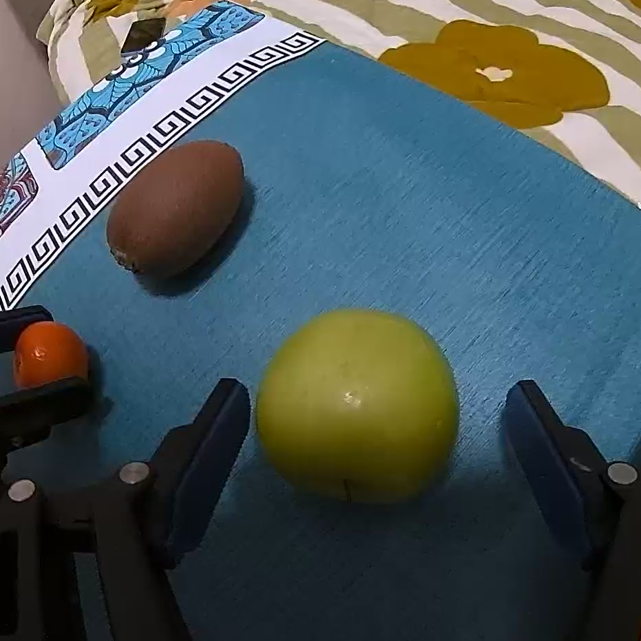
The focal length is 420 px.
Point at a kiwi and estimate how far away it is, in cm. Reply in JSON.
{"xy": [180, 201], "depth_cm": 14.2}
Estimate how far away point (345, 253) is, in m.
0.165
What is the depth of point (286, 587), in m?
0.110
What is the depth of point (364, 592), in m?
0.109
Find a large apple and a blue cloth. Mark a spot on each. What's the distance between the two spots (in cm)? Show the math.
Large apple: at (356, 405), depth: about 9.0 cm
Blue cloth: at (394, 197), depth: about 17.5 cm
Offset across the image: about 6.3 cm
Depth offset = 17.5 - 9.0 = 8.5 cm
Distance = sqrt(offset across the image^2 + depth offset^2) = sqrt(6.3^2 + 8.5^2) = 10.6 cm
